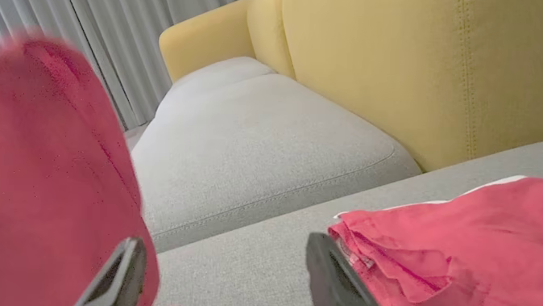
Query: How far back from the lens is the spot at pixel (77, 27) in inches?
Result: 134.4 inches
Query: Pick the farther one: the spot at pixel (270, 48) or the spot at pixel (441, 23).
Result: The spot at pixel (270, 48)
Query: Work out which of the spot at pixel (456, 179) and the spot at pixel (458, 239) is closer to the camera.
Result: The spot at pixel (458, 239)
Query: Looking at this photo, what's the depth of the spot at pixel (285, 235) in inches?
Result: 14.5 inches
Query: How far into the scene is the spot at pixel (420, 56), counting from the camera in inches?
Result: 23.0 inches
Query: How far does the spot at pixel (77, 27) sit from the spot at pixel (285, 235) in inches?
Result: 144.1 inches
